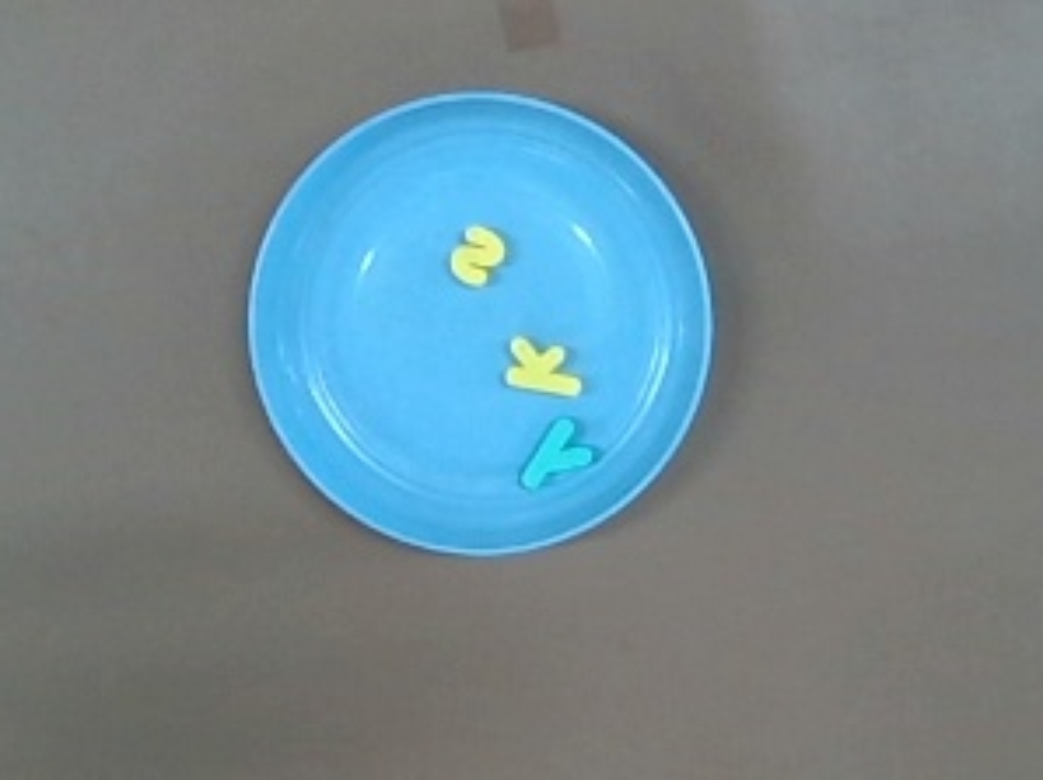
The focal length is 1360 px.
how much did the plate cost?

i can't tell its price from a photo.

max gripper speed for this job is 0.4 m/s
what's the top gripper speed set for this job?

0.4 m/s

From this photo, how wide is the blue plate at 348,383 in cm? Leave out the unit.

19.8

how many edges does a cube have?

twelve edges

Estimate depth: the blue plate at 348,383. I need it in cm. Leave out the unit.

59.7

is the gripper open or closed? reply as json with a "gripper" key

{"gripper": "not visible"}

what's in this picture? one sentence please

a round blue plate on a plain brownish surface, with two yellow letter-shaped pieces and a teal y-shaped piece on it.

